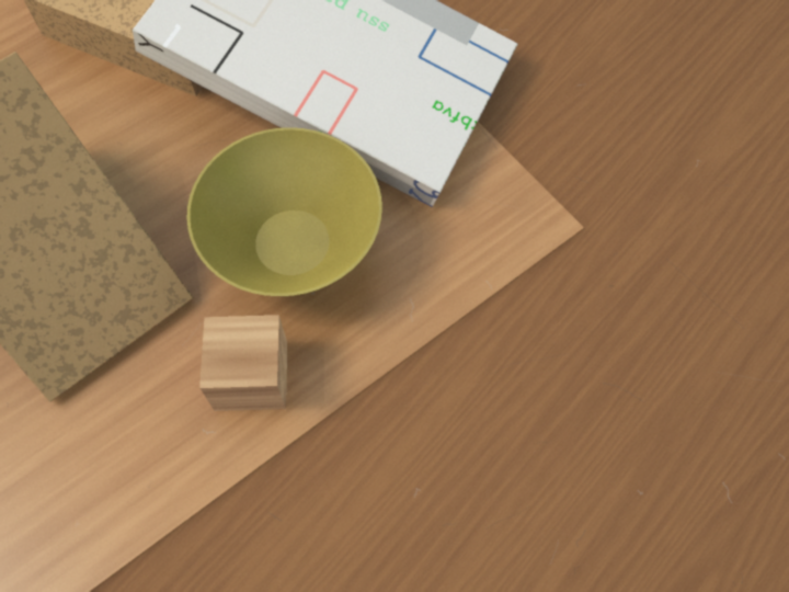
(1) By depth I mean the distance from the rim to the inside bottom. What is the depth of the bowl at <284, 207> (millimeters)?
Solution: 30mm
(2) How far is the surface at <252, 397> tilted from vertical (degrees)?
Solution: 0°
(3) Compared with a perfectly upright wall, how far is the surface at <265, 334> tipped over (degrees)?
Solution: 90°
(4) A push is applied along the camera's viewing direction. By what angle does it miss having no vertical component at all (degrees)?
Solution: 65°
